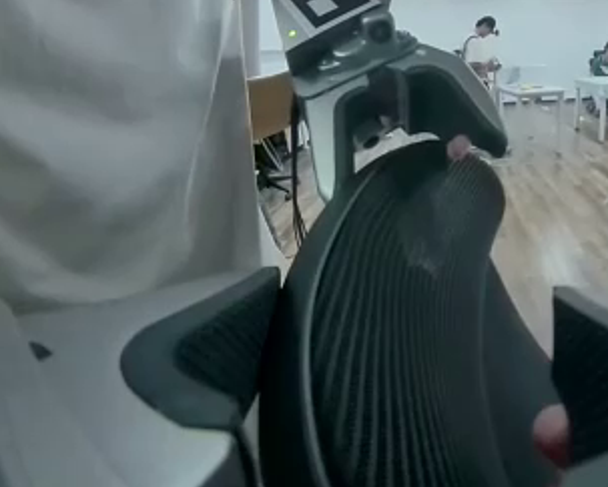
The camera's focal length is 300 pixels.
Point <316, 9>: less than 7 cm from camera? No
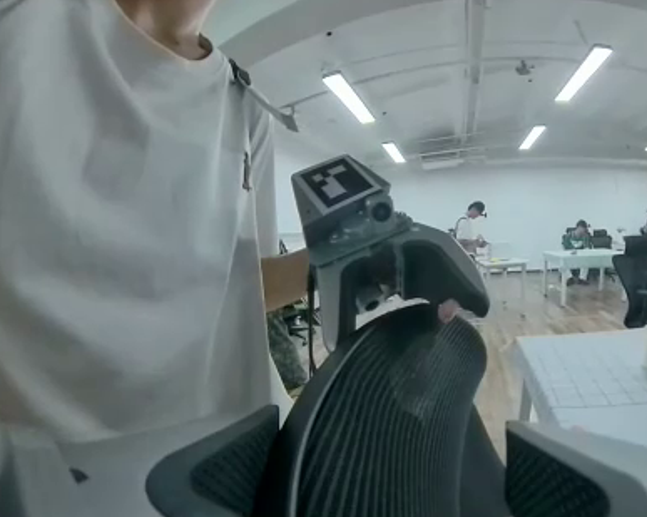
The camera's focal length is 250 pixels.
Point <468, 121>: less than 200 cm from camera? No
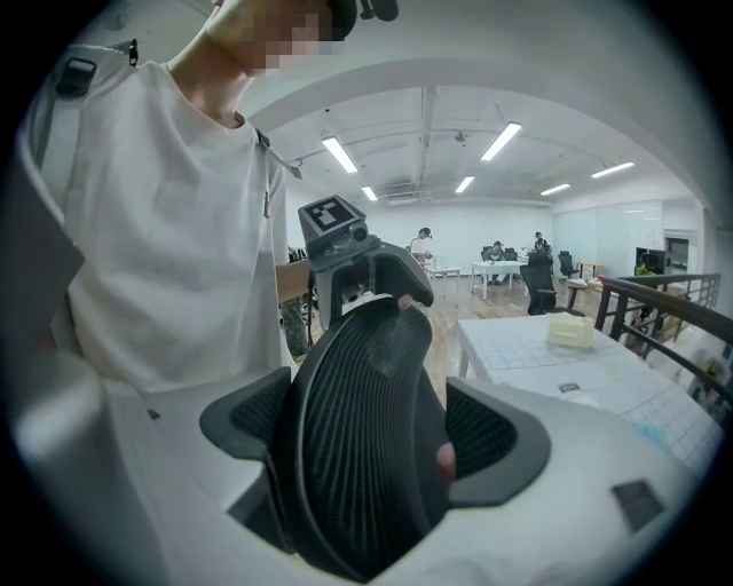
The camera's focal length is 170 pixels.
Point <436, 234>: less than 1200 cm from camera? Yes
